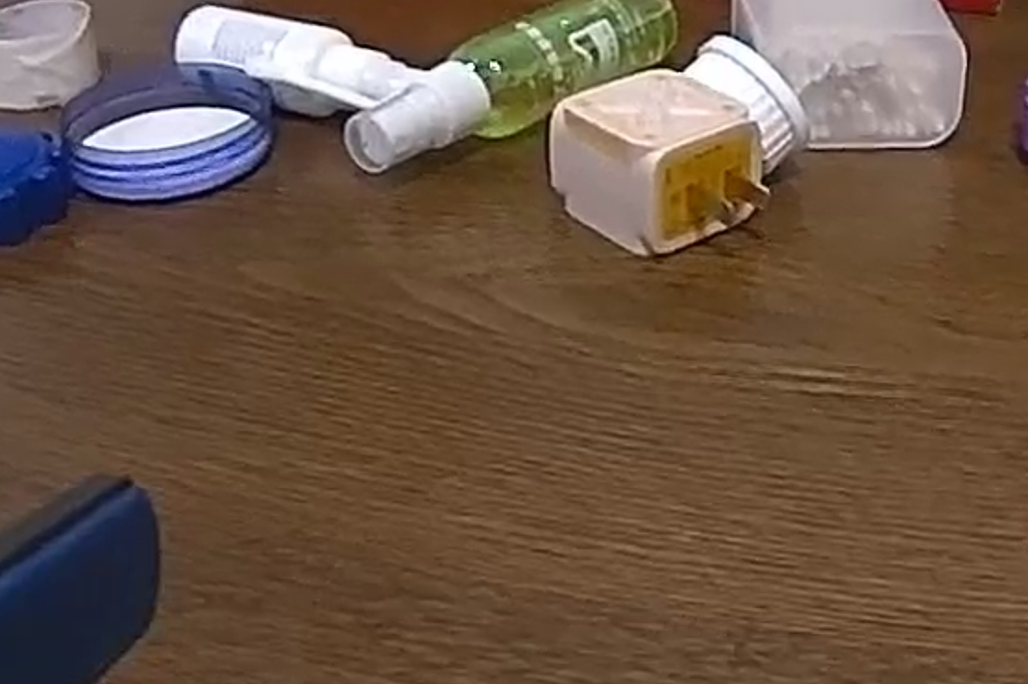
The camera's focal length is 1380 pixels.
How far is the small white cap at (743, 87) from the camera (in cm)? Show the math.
Physical size: about 4.1 cm
Edge pixels: (706, 40), (796, 153)
Size in pixels = sqrt((796 - 706)^2 + (153 - 40)^2) = 144 px
Depth = focal length * physical size / size in pixels = 1380 * 4.1 / 144 = 39.3 cm
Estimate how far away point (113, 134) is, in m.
0.42
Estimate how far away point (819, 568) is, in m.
0.26
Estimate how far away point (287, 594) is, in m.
0.25
